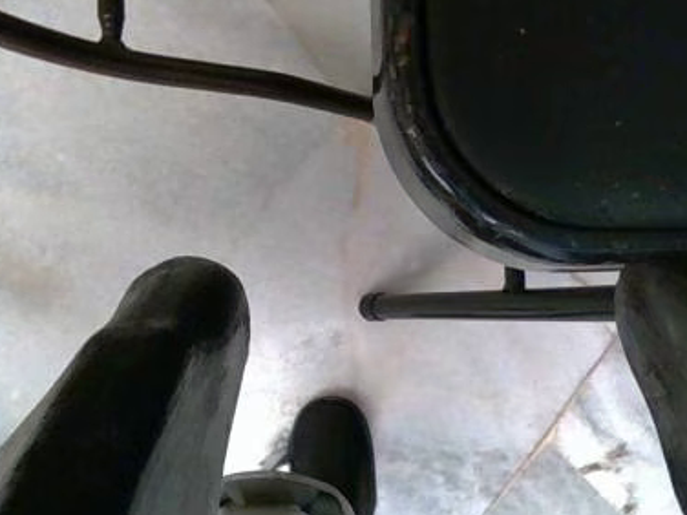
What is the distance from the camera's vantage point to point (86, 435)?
66mm

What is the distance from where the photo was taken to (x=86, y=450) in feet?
0.212

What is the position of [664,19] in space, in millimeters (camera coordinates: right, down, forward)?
(110, -82, 240)

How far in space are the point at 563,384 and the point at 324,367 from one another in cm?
20.7

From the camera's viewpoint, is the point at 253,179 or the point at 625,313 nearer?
the point at 625,313

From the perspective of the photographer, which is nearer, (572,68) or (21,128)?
(572,68)

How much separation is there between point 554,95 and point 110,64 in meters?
0.363

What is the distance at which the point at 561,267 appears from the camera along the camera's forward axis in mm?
258

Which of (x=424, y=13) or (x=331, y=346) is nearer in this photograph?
(x=424, y=13)

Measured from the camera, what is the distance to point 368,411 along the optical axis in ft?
2.100

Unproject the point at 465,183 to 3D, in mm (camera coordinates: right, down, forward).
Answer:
(41, -25, 245)

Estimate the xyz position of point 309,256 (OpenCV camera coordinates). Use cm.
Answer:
(-2.8, -0.2, 65.2)

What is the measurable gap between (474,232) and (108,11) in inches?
14.55

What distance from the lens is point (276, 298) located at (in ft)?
2.133

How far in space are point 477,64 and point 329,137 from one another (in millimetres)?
415

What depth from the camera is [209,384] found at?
3.30 inches

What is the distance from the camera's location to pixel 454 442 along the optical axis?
24.97 inches

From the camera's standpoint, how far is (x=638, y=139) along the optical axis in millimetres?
241

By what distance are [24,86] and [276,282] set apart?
28.5 cm

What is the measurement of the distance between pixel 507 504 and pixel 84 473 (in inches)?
24.40

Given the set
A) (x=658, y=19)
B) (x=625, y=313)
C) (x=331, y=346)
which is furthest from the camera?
(x=331, y=346)

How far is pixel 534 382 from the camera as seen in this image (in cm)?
63.0

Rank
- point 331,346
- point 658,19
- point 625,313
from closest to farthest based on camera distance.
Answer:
1. point 625,313
2. point 658,19
3. point 331,346
